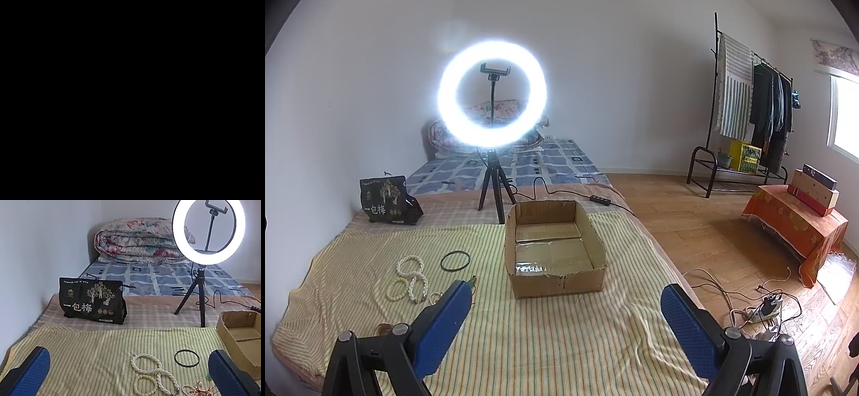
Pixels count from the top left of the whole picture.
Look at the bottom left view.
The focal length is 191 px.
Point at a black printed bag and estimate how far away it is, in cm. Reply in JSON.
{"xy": [92, 303], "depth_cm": 63.9}
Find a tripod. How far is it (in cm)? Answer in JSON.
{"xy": [201, 288], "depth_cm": 61.5}
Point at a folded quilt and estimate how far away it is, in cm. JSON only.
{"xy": [135, 243], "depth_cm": 136.1}
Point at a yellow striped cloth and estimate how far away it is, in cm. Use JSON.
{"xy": [80, 378], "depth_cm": 41.9}
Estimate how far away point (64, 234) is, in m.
0.885
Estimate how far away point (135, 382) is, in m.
0.410
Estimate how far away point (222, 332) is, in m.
0.525
